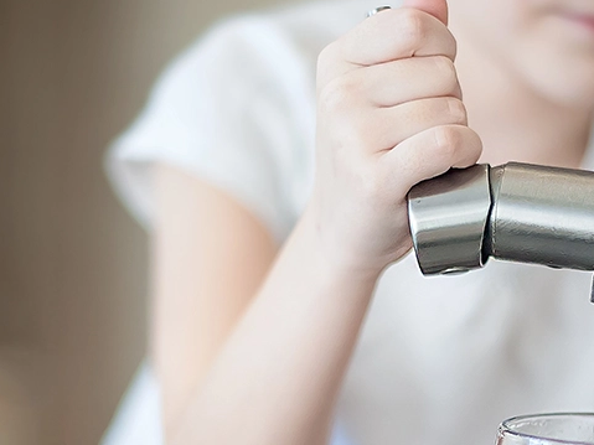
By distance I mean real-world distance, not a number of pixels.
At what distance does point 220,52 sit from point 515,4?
0.90ft

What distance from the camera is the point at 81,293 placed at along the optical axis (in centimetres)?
227

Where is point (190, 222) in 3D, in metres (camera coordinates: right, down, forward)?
(-0.08, 0.00, 1.02)

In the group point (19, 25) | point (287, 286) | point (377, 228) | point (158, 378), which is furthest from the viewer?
point (19, 25)

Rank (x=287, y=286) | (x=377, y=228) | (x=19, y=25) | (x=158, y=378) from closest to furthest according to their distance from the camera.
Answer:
(x=377, y=228) → (x=287, y=286) → (x=158, y=378) → (x=19, y=25)

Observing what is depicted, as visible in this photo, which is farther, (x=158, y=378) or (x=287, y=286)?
(x=158, y=378)

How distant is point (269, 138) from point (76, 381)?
1291mm

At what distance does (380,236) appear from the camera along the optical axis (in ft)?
1.80

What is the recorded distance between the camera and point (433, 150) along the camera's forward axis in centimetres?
49

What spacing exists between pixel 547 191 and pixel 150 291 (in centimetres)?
181

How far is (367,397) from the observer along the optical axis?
42.0 inches

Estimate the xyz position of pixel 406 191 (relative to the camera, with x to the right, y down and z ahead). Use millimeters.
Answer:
(42, -12, 509)

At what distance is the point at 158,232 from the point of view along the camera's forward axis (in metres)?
1.07

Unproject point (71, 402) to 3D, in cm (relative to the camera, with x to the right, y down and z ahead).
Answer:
(-40, 32, 227)

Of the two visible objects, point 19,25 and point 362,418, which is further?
point 19,25

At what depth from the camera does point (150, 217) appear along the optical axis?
1.15 metres

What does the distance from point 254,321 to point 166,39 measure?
5.16 feet

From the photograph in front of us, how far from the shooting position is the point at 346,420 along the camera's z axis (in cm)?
106

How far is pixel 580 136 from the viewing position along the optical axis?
1.15m

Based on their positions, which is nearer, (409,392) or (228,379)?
(228,379)

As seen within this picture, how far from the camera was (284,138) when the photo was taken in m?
1.09

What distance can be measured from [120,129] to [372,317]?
49.4 inches

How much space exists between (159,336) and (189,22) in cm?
132
